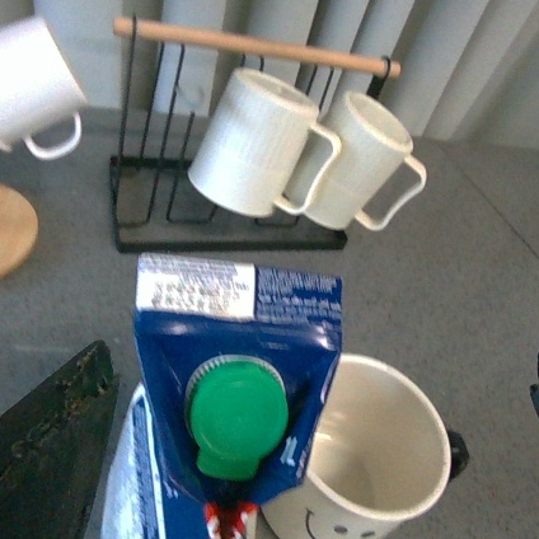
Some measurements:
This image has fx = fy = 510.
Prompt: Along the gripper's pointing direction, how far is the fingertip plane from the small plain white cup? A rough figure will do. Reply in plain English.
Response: The small plain white cup: 0.25 m.

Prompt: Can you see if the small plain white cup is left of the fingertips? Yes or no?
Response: Yes.

